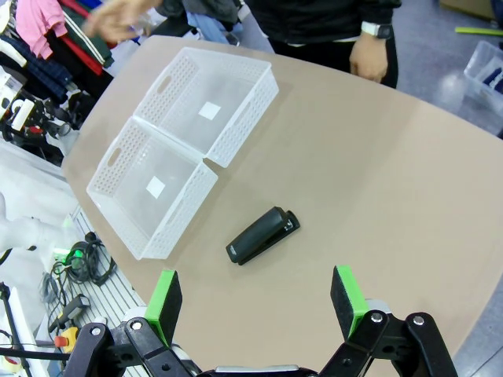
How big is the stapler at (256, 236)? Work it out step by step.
Actual span ~ 12.1 cm
Opposite edges: (228, 255), (292, 213)
Span in pixels = sqrt((292 - 228)**2 + (255 - 213)**2) = 77 px
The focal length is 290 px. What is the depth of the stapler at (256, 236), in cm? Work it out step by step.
Depth = focal length * actual span / span in pixels = 290 * 12.1 / 77 = 45.6 cm
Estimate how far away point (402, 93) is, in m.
0.432
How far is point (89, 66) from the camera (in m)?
1.562
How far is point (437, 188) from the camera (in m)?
0.365
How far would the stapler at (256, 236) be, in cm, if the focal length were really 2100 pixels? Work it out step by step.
Depth = focal length * actual span / span in pixels = 2100 * 12.1 / 77 = 330.0 cm
